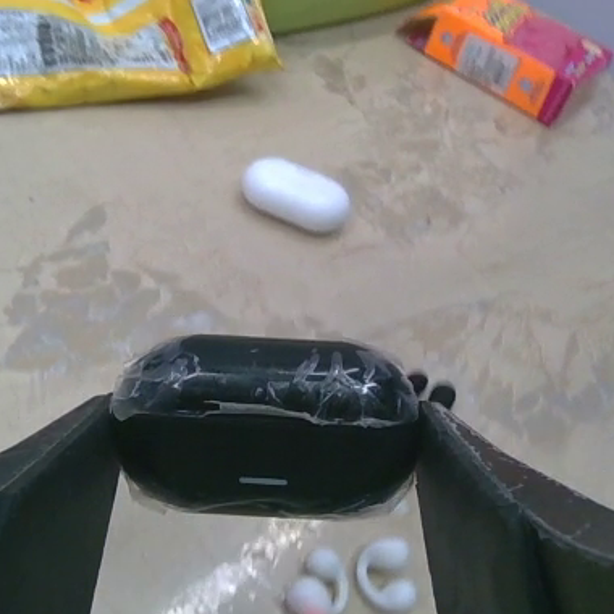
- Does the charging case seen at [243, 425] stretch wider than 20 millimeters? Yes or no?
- Yes.
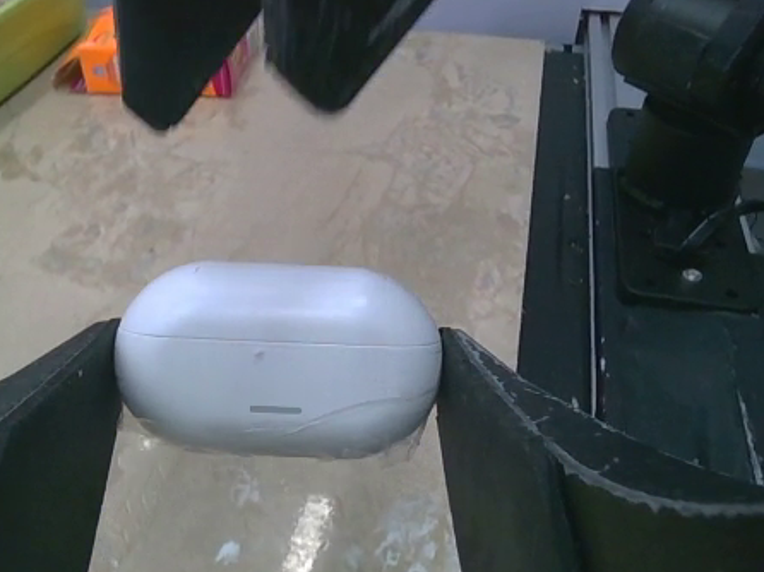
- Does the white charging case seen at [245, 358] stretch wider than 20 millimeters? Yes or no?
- Yes.
